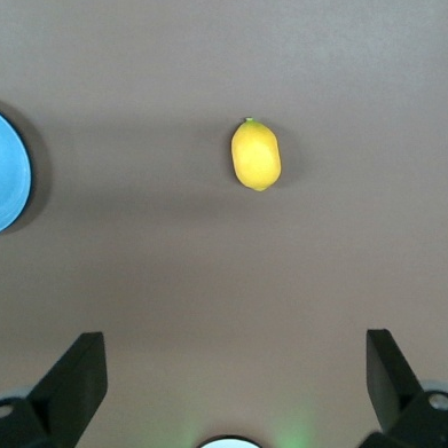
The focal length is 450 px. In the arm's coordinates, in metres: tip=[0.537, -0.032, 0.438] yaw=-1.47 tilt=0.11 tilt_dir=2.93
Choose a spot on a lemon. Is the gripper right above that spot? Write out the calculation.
Lemon: pixel (254, 147)
Going straight down, the gripper lands at: (265, 153)
Offset right in the image: about -0.012 m
Offset up in the image: about 0.006 m
Image right, in the arm's axes = (cos(yaw), sin(yaw)) = (cos(-1.47), sin(-1.47)) = (0.101, -0.995)
Image up, in the arm's axes = (-sin(yaw), cos(yaw)) = (0.995, 0.101)
Move = offset right * image right + offset up * image up = -0.012 * (0.101, -0.995) + 0.006 * (0.995, 0.101) = (0.005, 0.013) m
Target = tip + move = (0.537, -0.032) + (0.005, 0.013) = (0.542, -0.019) m
Distance to move = sqrt(0.005^2 + 0.013^2) = 0.014 m
Lined up (within 0.02 m)? 0.014 < 0.02, so yes
